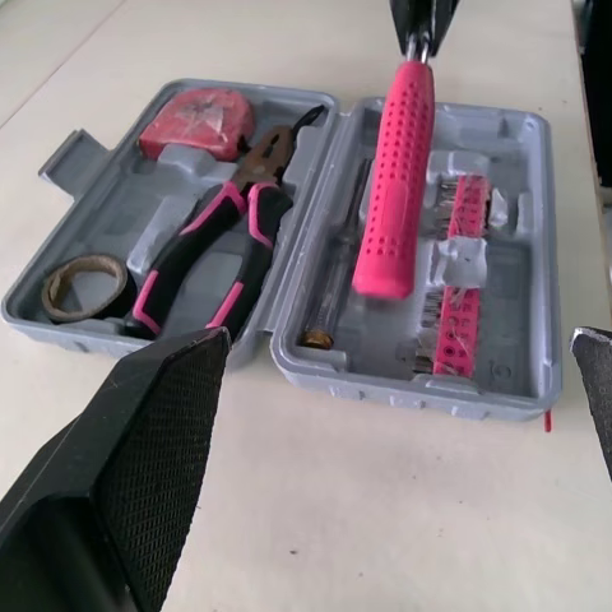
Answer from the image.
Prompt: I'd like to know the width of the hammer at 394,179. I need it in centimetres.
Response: 2.2

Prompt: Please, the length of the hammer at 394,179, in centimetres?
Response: 10.5

